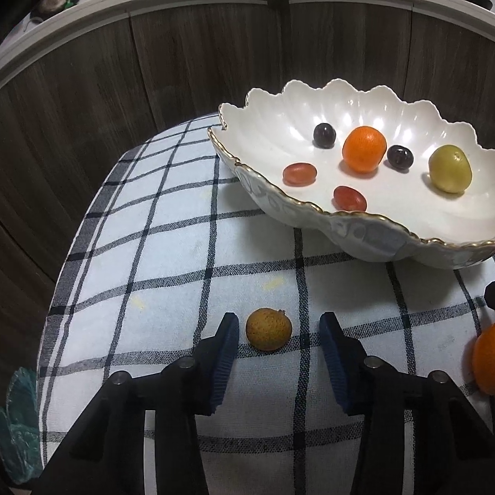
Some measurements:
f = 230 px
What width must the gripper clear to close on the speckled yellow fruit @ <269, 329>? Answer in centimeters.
about 2.3 centimeters
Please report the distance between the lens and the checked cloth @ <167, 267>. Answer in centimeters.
about 15.3 centimeters
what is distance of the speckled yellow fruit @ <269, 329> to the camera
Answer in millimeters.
about 108 millimeters
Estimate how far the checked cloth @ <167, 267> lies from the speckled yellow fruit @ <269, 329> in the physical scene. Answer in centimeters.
about 9.1 centimeters
